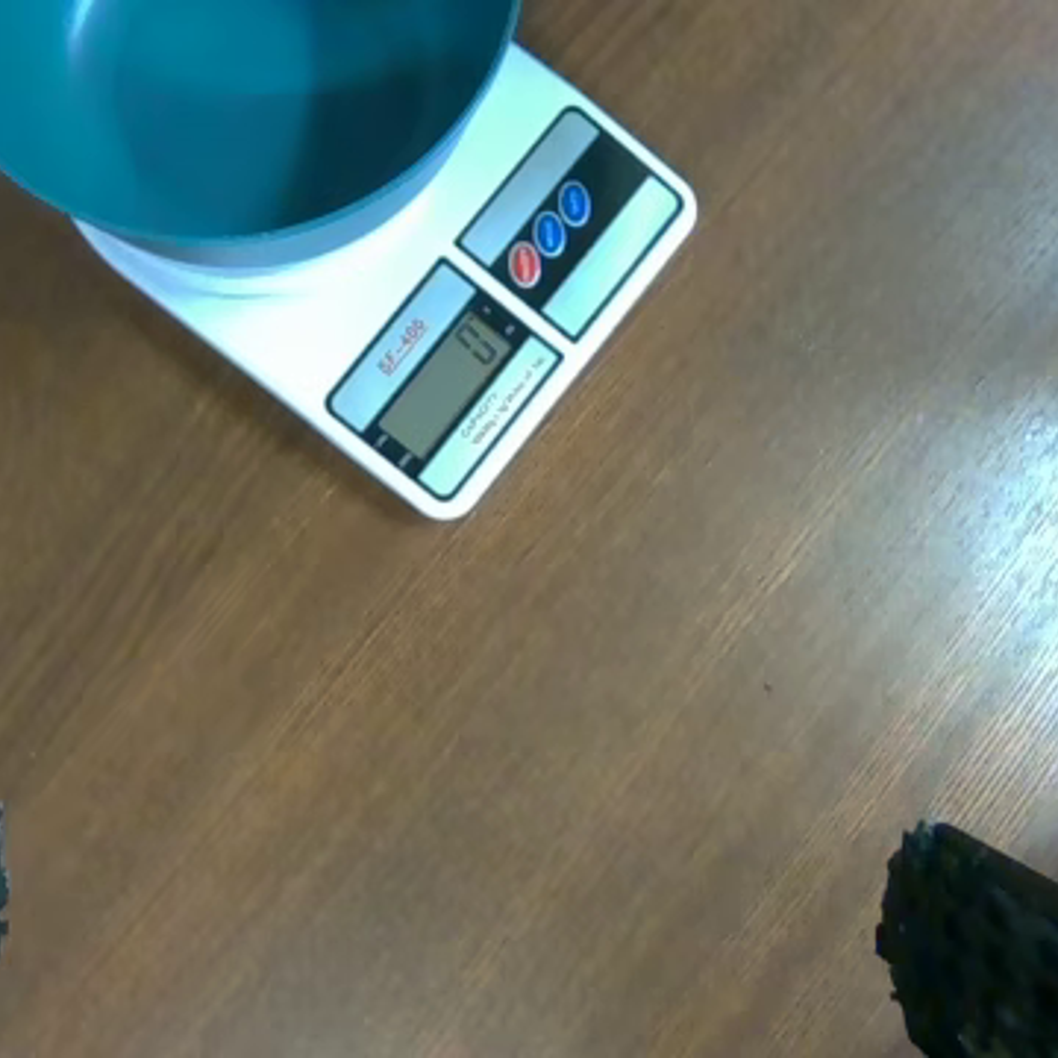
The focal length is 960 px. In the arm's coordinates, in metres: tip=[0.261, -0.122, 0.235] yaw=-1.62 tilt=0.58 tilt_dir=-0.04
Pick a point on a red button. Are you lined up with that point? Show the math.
Red button: pixel (527, 265)
Where the gripper would land: (461, 709)
Gap right in the image ≈ 0.022 m
Gap up in the image ≈ 0.155 m
Image right, in the arm's axes = (cos(yaw), sin(yaw)) = (cos(-1.62), sin(-1.62)) = (-0.049, -0.999)
Image up, in the arm's axes = (-sin(yaw), cos(yaw)) = (0.999, -0.049)
Move = gap right · image right + gap up · image up = 0.022 · (-0.049, -0.999) + 0.155 · (0.999, -0.049) = (0.154, -0.030) m
New position = tip + move = (0.261, -0.122) + (0.154, -0.030) = (0.415, -0.152) m
Distance to move = √(0.154² + (-0.030)²) = 0.157 m
Lined up (within 0.02 m)? 0.157 ≥ 0.02, so no
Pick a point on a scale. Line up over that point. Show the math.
Scale: pixel (421, 336)
Where the gripper would land: (461, 709)
Gap right in the image ≈ -0.014 m
Gap up in the image ≈ 0.128 m
Image right, in the arm's axes = (cos(yaw), sin(yaw)) = (cos(-1.62), sin(-1.62)) = (-0.049, -0.999)
Image up, in the arm's axes = (-sin(yaw), cos(yaw)) = (0.999, -0.049)
Move = gap right · image right + gap up · image up = -0.014 · (-0.049, -0.999) + 0.128 · (0.999, -0.049) = (0.129, 0.008) m
New position = tip + move = (0.261, -0.122) + (0.129, 0.008) = (0.390, -0.114) m
Distance to move = √(0.129² + 0.008²) = 0.129 m
Lined up already (within 0.02 m)? 0.129 ≥ 0.02, so no
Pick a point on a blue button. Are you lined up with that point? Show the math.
Blue button: pixel (571, 195)
Where the gripper would land: (461, 709)
Gap right in the image ≈ 0.038 m
Gap up in the image ≈ 0.181 m
Image right, in the arm's axes = (cos(yaw), sin(yaw)) = (cos(-1.62), sin(-1.62)) = (-0.049, -0.999)
Image up, in the arm's axes = (-sin(yaw), cos(yaw)) = (0.999, -0.049)
Move = gap right · image right + gap up · image up = 0.038 · (-0.049, -0.999) + 0.181 · (0.999, -0.049) = (0.179, -0.047) m
New position = tip + move = (0.261, -0.122) + (0.179, -0.047) = (0.440, -0.169) m
Distance to move = √(0.179² + (-0.047)²) = 0.185 m
Lined up (within 0.02 m)? 0.185 ≥ 0.02, so no
